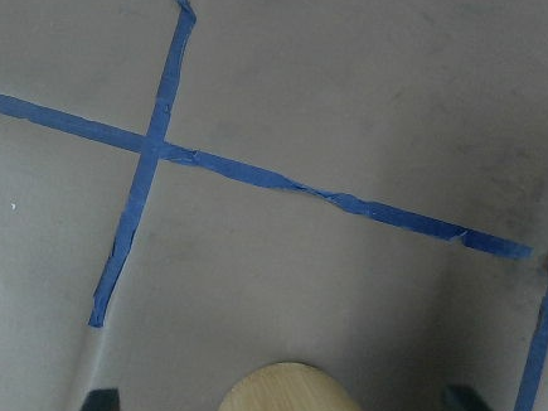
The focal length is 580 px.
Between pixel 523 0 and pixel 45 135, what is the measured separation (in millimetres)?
279

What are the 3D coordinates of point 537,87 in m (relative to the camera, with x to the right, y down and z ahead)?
(0.149, -0.067, 0.338)

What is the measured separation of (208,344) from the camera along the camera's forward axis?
0.314 meters

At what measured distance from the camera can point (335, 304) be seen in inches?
12.69

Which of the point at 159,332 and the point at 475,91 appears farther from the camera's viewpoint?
the point at 475,91

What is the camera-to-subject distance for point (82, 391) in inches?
12.04

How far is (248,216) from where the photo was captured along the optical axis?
12.52 inches

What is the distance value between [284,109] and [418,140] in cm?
7.7

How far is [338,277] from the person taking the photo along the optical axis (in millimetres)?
323

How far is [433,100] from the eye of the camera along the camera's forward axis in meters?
0.331

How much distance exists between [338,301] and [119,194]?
133 millimetres

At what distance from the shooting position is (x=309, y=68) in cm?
32.4

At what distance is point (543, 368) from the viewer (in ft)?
1.098

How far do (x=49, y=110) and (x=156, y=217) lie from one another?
0.268ft

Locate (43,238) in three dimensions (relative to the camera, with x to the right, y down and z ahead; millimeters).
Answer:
(-123, 18, 305)

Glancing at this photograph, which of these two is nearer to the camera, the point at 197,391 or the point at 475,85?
the point at 197,391

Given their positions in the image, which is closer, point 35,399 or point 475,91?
point 35,399

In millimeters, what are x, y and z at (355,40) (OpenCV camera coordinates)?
(46, -92, 327)

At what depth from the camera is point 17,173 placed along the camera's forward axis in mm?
304

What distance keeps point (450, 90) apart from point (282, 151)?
101 mm

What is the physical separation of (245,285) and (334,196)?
69 millimetres
